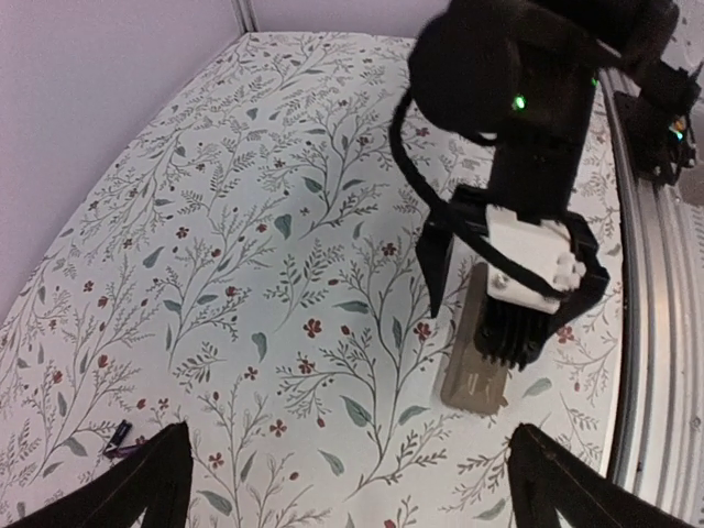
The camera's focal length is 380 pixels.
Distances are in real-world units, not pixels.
The distance from pixel (267, 220) to pixel (518, 403) is thirty centimetres.
The actual distance between pixel (98, 208) and pixel (97, 55) is close to twenty-four centimetres.
Seen from the camera, pixel (205, 270) lies at a depth of thirty-seven centimetres.
Looking through the camera, pixel (97, 55) is about forty-two centimetres away.
Pixel (80, 206) lies at a distance from pixel (332, 223) of about forty centimetres.
Pixel (518, 403) is at a depth of twenty-seven centimetres.
